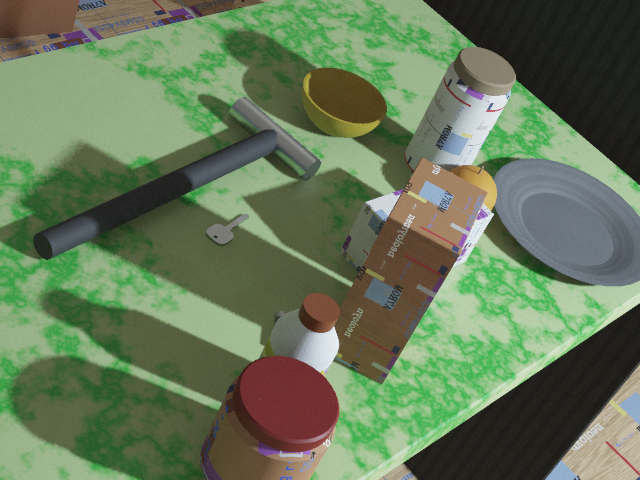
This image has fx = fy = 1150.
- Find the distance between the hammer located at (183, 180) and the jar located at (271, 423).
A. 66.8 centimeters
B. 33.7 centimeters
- B
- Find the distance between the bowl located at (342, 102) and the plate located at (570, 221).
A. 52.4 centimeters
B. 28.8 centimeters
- B
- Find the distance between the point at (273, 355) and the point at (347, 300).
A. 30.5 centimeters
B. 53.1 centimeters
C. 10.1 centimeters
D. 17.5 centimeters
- C
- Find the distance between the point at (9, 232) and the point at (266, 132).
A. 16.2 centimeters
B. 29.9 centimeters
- B
